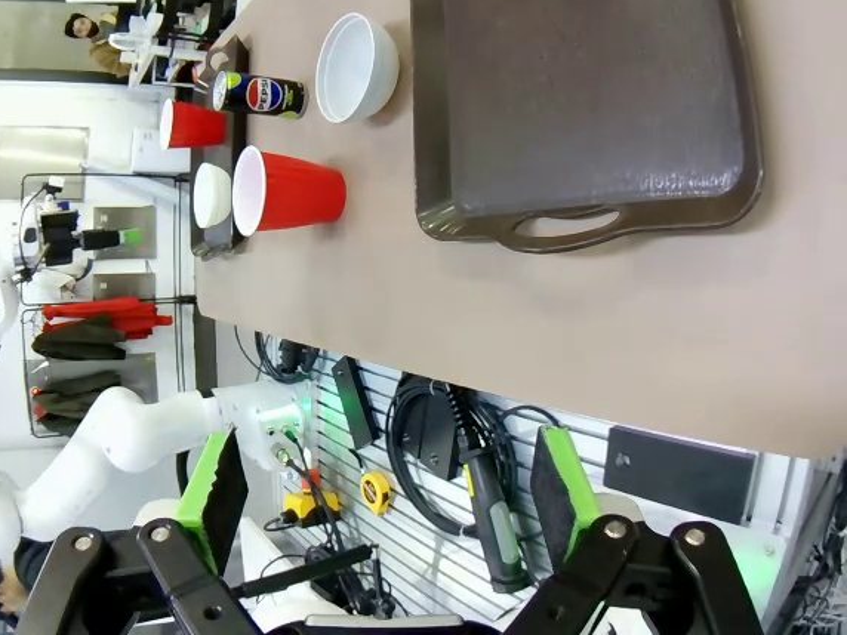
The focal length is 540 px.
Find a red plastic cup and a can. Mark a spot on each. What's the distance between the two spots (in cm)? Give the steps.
Red plastic cup: pixel (279, 191), depth ≈ 54.3 cm
Can: pixel (243, 93), depth ≈ 62.6 cm
Gap across the image ≈ 15.7 cm
Depth gap = 62.6 − 54.3 = 8.3 cm
Distance = √(gap across the image² + depth gap²) = √(15.7² + 8.3²) = 17.8 cm
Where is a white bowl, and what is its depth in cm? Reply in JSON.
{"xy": [341, 68], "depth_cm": 55.0}
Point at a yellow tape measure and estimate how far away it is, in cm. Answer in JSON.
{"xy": [375, 486], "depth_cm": 80.6}
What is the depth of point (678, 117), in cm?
27.2
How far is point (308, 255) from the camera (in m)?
0.683
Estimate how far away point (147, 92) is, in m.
3.560
